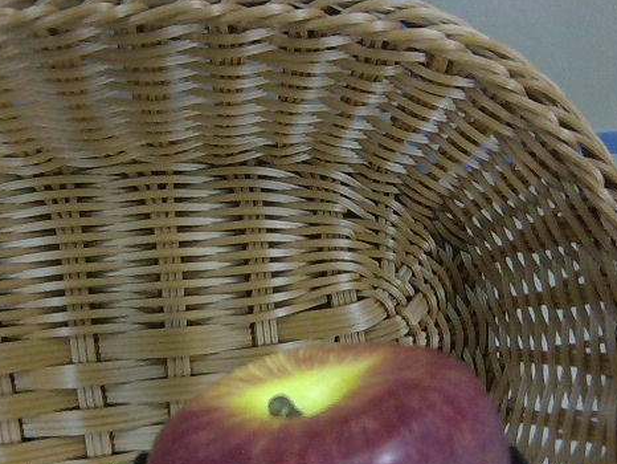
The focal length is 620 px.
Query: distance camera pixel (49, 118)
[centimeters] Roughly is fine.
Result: 21 centimeters.
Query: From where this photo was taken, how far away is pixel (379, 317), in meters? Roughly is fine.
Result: 0.25 meters.
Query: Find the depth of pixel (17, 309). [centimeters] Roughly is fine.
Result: 22 centimeters.
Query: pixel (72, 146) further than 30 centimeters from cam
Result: No.
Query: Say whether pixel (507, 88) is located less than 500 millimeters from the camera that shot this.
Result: Yes.
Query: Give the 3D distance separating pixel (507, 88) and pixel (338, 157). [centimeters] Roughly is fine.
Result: 7 centimeters.
